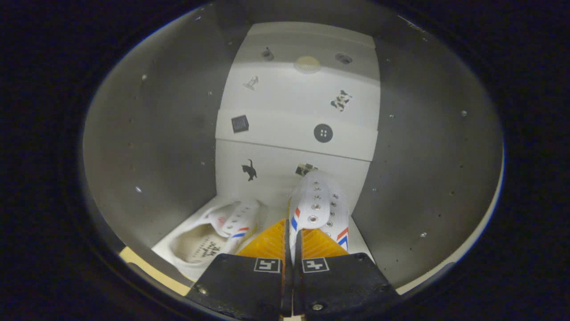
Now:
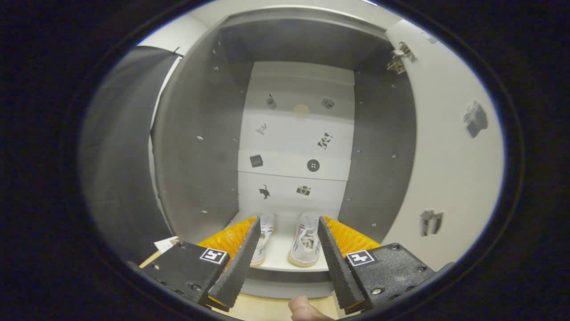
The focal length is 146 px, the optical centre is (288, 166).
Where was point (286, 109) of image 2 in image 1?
[287, 61]
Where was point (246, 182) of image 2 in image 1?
[225, 154]
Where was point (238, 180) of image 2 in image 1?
[215, 152]
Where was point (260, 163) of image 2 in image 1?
[245, 127]
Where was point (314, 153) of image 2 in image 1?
[325, 116]
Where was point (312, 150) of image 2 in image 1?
[323, 111]
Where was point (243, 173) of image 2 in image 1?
[222, 141]
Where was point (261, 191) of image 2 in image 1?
[244, 168]
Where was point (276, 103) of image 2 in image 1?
[274, 54]
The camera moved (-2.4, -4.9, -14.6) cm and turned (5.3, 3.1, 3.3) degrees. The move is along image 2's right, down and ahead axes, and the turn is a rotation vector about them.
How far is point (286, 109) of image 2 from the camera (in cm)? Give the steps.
Match in image 1: (287, 61)
Lens distortion: too large to triangulate
Estimated depth ≈ 41.5 cm
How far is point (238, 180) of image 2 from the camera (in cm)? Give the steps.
Match in image 1: (215, 152)
Lens distortion: too large to triangulate
Estimated depth ≈ 44.2 cm
